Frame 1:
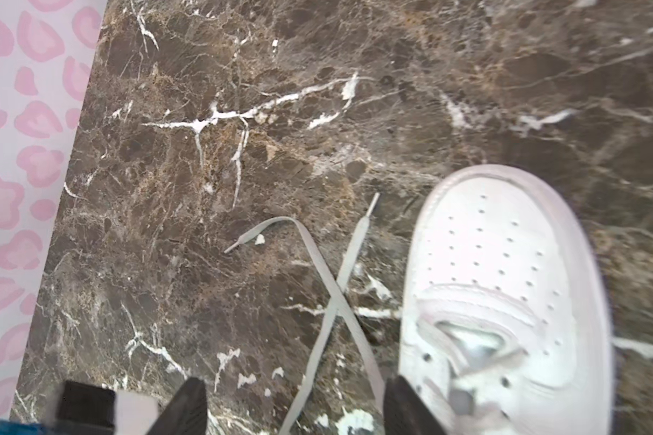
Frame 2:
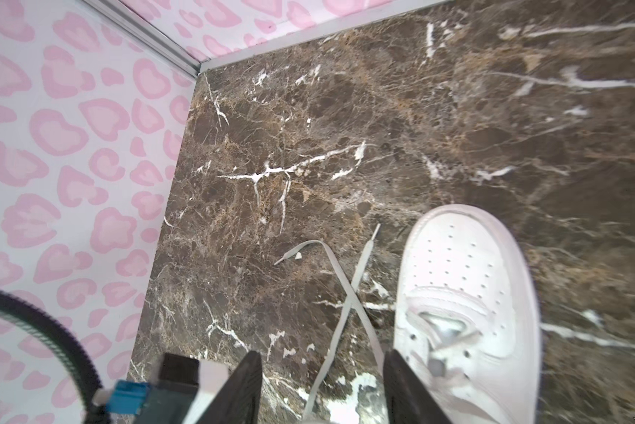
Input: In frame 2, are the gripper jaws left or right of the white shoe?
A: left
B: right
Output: A
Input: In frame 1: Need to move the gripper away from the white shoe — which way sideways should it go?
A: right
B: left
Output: B
